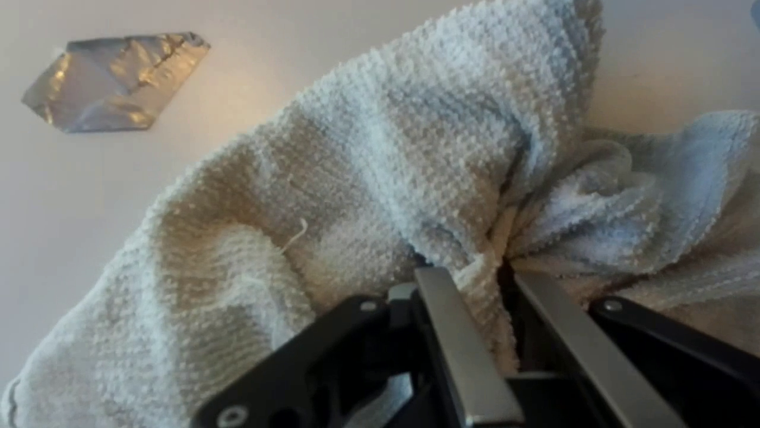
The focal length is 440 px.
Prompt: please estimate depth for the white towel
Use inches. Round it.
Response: 6

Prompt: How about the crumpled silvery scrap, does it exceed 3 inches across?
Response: No

